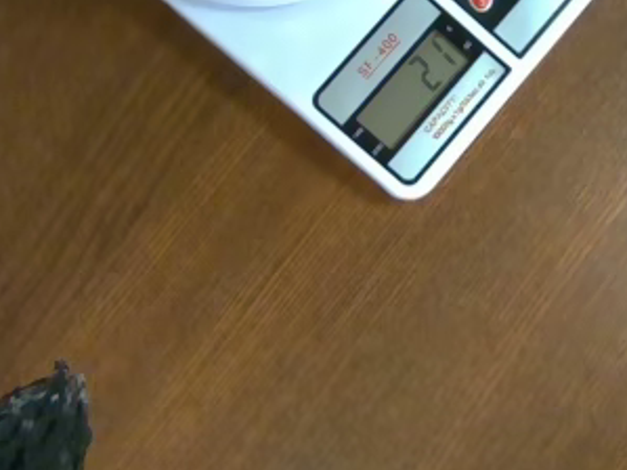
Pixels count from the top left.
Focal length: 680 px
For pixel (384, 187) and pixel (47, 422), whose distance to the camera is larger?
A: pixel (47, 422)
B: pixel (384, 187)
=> B
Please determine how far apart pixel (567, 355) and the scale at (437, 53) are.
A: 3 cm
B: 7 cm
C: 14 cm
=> C
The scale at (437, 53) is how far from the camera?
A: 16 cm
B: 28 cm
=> B
